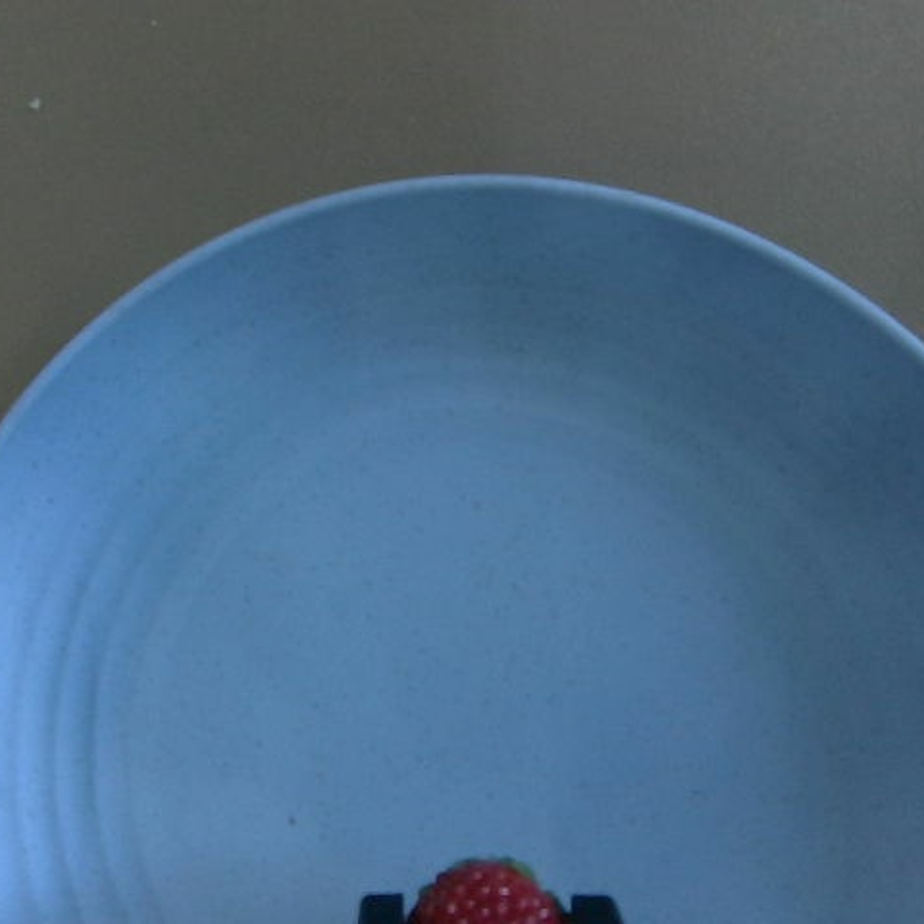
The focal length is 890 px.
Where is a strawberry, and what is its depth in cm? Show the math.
Pixel: (478, 890)
Opposite edges: (422, 892), (545, 892)
Size in the image = 545 - 422 = 123 px
Physical size: about 1.9 cm
Depth = focal length * physical size / size in the image = 890 * 1.9 / 123 = 13.7 cm
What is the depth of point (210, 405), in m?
0.184
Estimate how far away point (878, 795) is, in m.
0.162
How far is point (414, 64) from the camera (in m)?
0.196
